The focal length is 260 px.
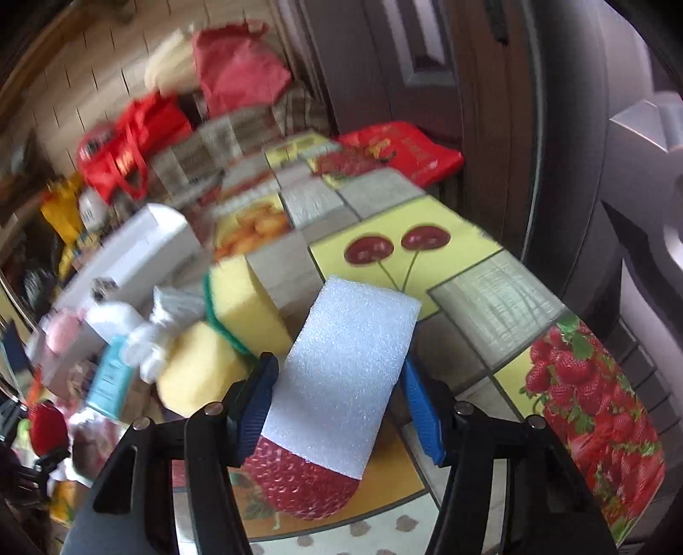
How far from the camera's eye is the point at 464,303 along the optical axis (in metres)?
0.144

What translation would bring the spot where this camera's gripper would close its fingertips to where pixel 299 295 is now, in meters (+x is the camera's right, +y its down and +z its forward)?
(-0.030, -0.032, 0.062)

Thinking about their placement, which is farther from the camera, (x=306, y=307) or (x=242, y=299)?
(x=306, y=307)

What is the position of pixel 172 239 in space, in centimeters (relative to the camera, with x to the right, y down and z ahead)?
(-19.3, -5.8, 25.9)

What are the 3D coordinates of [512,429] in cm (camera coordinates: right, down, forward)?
(5.4, 4.4, 6.0)

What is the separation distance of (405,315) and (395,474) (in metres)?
0.073

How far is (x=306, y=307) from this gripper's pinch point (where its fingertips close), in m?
0.062

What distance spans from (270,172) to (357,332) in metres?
0.388

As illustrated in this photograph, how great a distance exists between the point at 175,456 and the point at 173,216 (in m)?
0.348

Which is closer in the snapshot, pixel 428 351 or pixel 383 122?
pixel 428 351

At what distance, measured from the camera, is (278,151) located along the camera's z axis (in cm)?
49.3

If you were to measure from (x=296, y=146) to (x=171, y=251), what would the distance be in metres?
0.351

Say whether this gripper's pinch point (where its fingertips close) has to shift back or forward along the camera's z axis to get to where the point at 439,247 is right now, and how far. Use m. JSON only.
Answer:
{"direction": "forward", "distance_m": 0.053}

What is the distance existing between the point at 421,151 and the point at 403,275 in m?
0.494

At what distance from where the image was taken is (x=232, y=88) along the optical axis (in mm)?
502

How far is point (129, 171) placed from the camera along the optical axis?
0.536 metres

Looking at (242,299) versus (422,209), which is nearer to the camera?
(242,299)

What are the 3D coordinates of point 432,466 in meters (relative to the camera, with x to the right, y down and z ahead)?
(0.042, 0.079, 0.092)

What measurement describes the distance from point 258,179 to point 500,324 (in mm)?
405

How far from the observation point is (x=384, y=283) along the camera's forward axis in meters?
0.174

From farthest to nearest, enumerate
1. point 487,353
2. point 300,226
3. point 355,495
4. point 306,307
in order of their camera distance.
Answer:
point 300,226, point 306,307, point 487,353, point 355,495

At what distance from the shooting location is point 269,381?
98mm

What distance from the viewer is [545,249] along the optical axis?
0.281m

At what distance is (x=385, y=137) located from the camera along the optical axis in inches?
23.86

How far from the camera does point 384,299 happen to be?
0.380 feet

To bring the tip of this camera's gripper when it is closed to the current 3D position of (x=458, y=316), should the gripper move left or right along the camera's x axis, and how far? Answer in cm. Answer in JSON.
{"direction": "right", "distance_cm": 6.8}

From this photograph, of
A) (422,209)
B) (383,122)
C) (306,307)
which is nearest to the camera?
(306,307)
